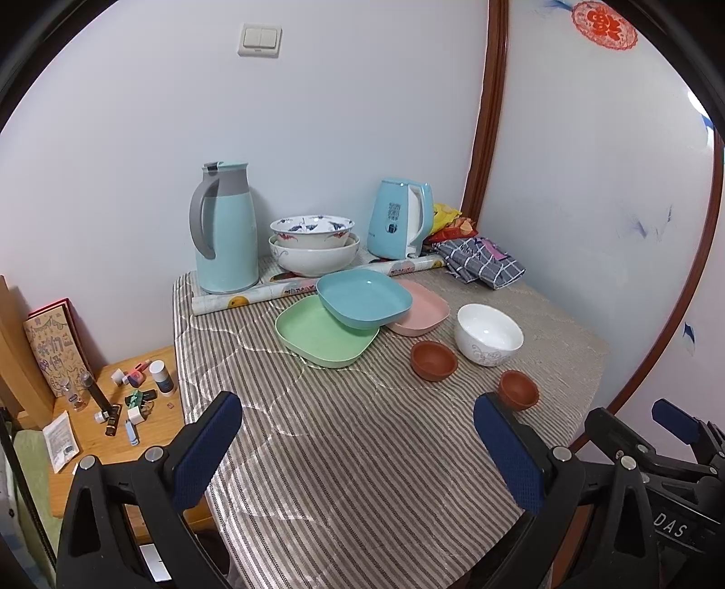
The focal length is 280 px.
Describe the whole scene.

A surface covered with striped cloth holds bowls, colourful plates, a tall light blue jug and a light blue kettle against a pale wall. A small wooden table with assorted little items stands to the left. Dark gripper fingers with blue pads reach in from the bottom of the view.

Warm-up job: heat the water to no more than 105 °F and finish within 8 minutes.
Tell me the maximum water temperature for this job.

The maximum water temperature is 105 °F.

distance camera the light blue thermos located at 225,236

Depth: 17in.

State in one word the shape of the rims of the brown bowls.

Round

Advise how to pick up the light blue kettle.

Grip it by its white handle and keep it upright in case there is liquid inside.

